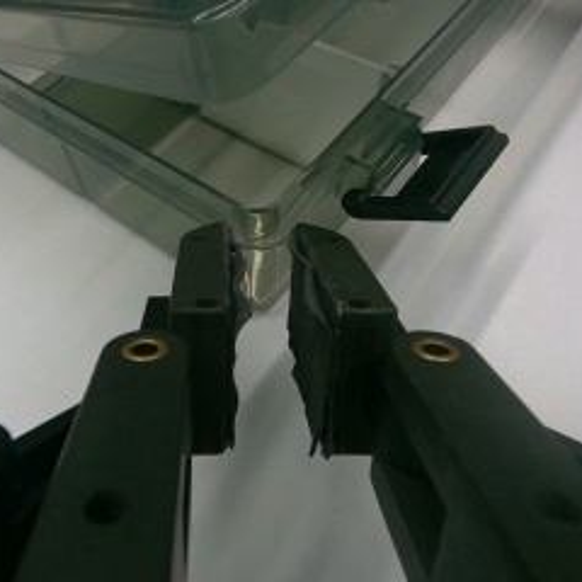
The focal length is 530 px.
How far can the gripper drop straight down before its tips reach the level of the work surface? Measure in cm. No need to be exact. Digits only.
3
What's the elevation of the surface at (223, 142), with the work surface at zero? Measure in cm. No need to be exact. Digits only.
0
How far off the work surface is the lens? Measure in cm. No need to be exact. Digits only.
12
